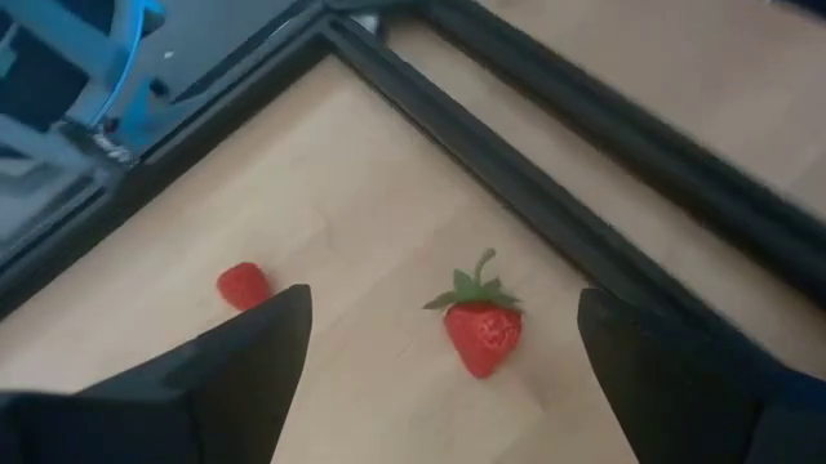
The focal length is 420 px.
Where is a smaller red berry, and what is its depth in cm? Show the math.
Position in the image: (243, 284)
Endpoints: (223, 298), (263, 275)
Size in pixels = √((263 - 223)² + (298 - 275)²) = 46 px
Real size ≈ 2.4 cm
Distance = focal length · real size / size in pixels = 420 · 2.4 / 46 = 21.9 cm
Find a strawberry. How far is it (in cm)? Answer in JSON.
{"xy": [482, 328], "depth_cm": 17.8}
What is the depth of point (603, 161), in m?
0.21
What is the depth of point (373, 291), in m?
0.22
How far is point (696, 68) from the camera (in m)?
0.21
